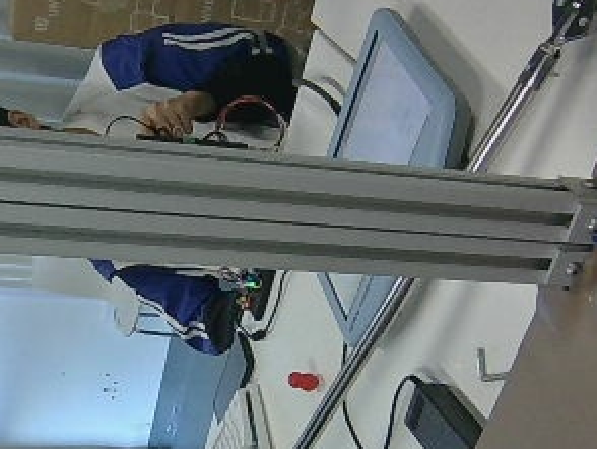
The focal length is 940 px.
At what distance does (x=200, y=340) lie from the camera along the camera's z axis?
1769mm

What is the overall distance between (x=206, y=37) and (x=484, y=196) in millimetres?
1111

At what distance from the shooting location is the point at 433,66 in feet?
2.962

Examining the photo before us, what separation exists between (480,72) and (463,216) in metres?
0.351

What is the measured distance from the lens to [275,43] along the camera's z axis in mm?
1617

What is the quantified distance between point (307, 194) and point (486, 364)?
1.194 feet

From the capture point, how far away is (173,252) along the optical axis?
0.513 m

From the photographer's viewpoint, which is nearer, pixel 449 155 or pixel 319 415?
pixel 449 155

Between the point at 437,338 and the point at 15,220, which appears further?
the point at 437,338

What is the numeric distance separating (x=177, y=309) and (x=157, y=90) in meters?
0.414

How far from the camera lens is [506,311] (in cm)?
81.3

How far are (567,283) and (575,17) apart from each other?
229mm

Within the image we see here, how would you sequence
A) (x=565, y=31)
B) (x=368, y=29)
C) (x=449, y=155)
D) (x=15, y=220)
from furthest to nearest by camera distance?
(x=368, y=29), (x=449, y=155), (x=565, y=31), (x=15, y=220)

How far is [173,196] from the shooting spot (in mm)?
499

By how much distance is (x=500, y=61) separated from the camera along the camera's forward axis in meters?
0.858

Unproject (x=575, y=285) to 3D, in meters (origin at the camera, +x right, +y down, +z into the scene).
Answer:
(0.171, 0.039, 0.617)

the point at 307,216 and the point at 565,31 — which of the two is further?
the point at 565,31

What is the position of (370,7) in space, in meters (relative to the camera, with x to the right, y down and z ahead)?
(0.078, -0.241, 1.102)

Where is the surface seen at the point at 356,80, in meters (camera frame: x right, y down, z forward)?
(0.059, -0.152, 1.036)

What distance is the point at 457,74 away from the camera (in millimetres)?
918

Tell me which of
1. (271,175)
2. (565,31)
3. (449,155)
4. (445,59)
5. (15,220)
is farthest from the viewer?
(445,59)

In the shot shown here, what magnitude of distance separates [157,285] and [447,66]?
936 millimetres

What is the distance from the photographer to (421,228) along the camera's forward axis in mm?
558
